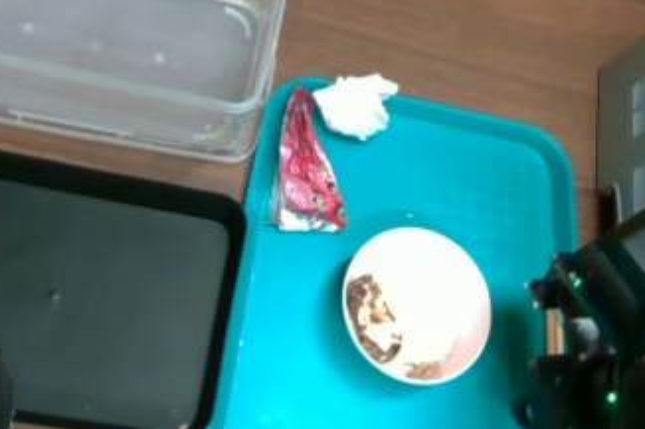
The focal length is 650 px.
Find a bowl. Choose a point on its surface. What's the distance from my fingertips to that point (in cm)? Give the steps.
Where the fingertips would meet: at (314, 377), depth ≈ 9.5 cm
Bowl: at (412, 289), depth ≈ 52.7 cm
Ahead = object depth - fingertip depth = 52.7 - 9.5 = 43.2 cm
Right of the fingertips ≈ 7.6 cm
Down from the fingertips ≈ 8.0 cm
Distance = √(ahead² + right² + down²) = √(43.2² + 7.6² + 8.0²) = 44.6 cm
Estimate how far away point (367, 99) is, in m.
0.583
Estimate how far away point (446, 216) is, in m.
0.587
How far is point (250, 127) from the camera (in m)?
0.580
